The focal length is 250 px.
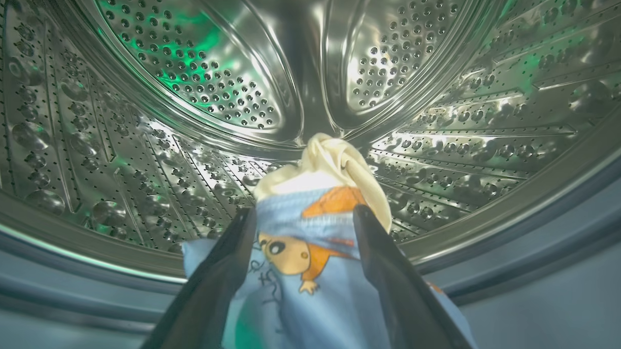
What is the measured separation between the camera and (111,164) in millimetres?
265

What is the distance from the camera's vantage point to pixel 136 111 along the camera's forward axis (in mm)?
332

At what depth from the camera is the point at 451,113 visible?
32.3 centimetres

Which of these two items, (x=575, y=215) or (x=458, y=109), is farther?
(x=458, y=109)

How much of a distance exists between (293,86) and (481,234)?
293mm

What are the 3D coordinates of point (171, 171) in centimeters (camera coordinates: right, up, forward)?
(-18.0, 0.4, 32.1)

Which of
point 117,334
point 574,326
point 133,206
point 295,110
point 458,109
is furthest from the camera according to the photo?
point 295,110

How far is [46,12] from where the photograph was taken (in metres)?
0.243

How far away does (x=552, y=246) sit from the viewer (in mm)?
114

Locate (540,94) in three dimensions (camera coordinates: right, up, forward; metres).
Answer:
(0.216, 0.075, 0.227)

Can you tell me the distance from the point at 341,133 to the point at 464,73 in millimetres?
187

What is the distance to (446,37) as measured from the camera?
328mm

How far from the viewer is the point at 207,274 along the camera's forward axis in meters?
0.073

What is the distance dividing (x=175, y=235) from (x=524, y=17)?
43.9 cm

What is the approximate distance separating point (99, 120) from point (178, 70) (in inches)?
4.83

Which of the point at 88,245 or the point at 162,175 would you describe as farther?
the point at 162,175

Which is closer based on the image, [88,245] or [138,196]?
[88,245]

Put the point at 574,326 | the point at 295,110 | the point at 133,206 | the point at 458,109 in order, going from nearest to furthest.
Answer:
1. the point at 574,326
2. the point at 133,206
3. the point at 458,109
4. the point at 295,110

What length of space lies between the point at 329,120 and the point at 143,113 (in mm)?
267

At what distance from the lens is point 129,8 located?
291 millimetres

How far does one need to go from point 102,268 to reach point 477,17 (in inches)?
17.53

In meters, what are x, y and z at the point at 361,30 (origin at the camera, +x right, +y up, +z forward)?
(0.065, 0.186, 0.315)

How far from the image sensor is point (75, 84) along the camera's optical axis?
0.866 ft
